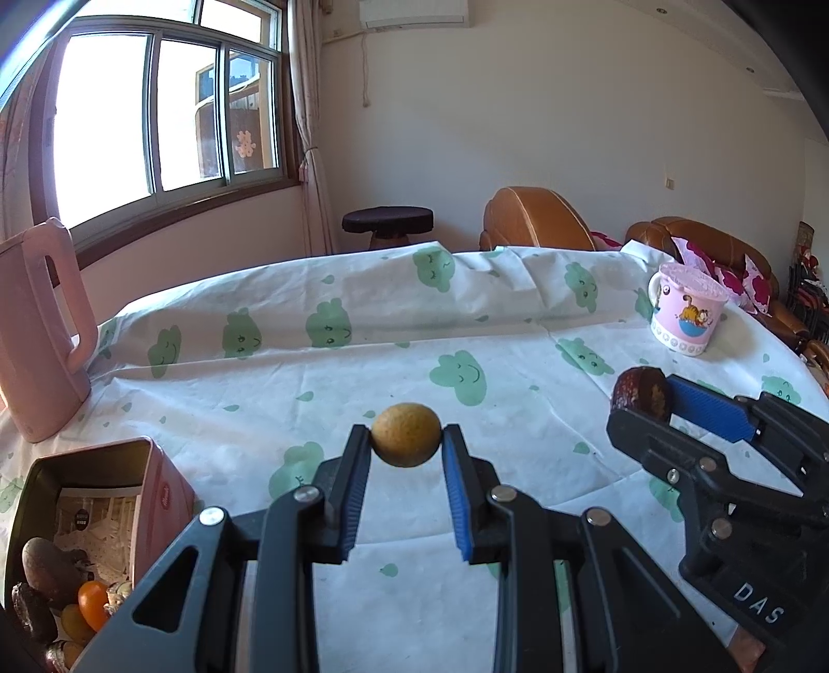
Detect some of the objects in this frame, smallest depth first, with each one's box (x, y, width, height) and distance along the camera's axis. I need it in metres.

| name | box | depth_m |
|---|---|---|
| pink floral pillow | [590, 231, 32, 21] | 1.216 |
| brown leather sofa | [479, 186, 117, 65] | 1.250 |
| black round stool | [342, 206, 92, 44] | 1.831 |

